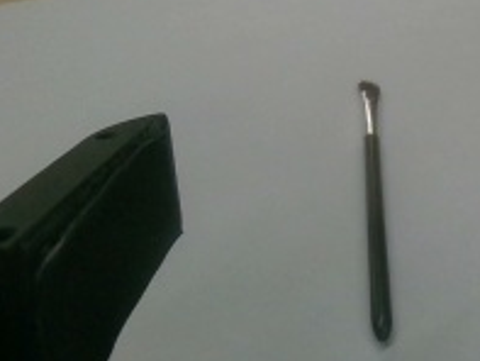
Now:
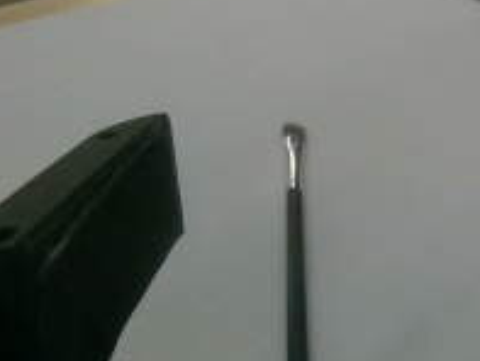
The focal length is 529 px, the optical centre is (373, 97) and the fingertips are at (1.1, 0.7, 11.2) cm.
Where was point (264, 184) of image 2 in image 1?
[337, 135]
